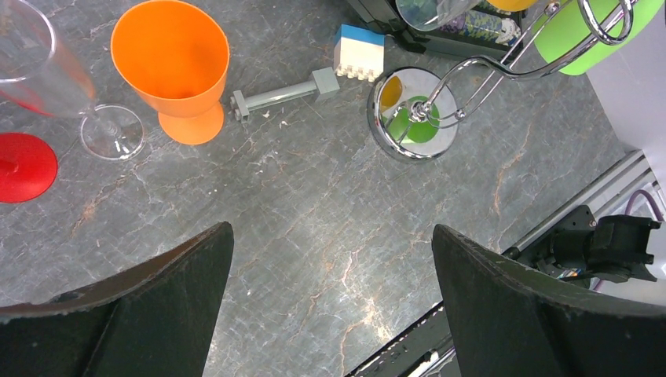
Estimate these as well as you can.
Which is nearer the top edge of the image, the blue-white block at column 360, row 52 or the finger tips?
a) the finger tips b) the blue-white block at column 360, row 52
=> b
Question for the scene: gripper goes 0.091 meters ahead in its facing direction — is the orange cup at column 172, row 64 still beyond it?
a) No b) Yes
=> b
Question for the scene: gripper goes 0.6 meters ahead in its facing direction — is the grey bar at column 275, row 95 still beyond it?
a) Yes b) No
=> b
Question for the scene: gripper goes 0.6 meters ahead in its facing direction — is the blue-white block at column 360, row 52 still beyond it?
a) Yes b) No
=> b
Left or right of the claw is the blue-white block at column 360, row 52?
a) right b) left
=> a
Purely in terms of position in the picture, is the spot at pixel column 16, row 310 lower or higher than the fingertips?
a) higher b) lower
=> b
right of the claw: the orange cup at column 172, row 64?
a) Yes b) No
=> b
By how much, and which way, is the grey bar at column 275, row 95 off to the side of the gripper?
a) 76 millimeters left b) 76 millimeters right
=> a
